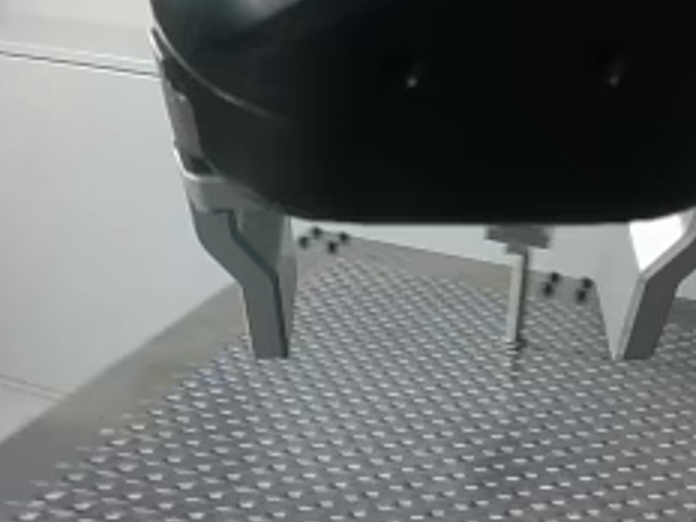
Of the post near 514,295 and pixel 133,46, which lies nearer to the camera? The post near 514,295.
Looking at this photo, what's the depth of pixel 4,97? 163.6cm.
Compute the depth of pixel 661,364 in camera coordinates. 68.3cm.
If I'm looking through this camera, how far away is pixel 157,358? 66.6cm.
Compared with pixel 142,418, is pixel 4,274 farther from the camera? Yes.
